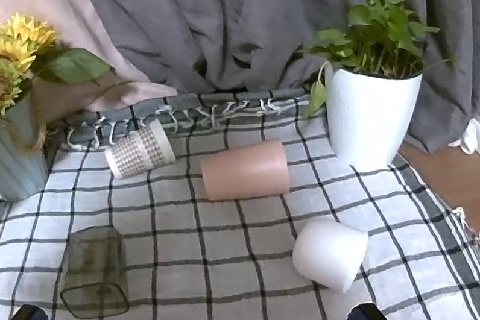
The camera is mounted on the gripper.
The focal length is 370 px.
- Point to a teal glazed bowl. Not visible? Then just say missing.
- missing
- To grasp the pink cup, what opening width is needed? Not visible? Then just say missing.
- Just about 6.7 cm.
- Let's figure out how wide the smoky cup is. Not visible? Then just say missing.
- Somewhere near 7.0 cm.
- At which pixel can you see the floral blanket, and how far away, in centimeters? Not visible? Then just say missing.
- missing
